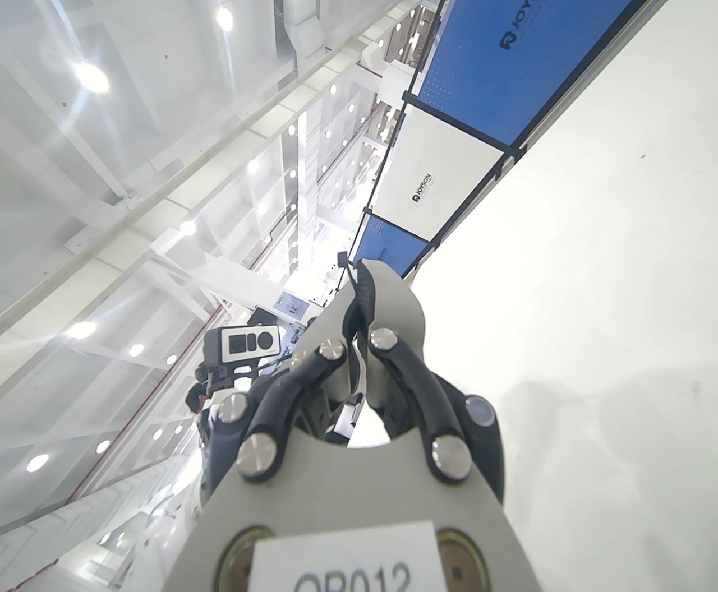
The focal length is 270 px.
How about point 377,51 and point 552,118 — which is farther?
point 377,51

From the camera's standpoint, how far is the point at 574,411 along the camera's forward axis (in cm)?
14.7

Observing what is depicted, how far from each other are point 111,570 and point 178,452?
2307 mm

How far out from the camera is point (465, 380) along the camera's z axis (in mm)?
264

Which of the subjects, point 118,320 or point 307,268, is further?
point 307,268

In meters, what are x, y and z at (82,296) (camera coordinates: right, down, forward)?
(-4.506, 0.209, 3.969)

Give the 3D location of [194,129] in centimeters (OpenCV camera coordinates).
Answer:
(-367.8, -337.0, 544.9)

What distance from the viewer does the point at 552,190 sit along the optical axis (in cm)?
27.8

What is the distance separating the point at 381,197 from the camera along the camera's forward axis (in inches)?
113.01

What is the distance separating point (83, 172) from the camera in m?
4.16

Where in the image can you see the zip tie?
[343, 258]

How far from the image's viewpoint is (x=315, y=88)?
6.49m

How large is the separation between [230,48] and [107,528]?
10656 mm

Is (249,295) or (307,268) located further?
(307,268)

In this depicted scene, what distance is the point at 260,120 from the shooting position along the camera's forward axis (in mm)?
5920

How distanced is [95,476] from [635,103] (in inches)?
361.43

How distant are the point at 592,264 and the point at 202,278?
574.4 cm

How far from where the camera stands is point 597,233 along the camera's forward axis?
194 millimetres
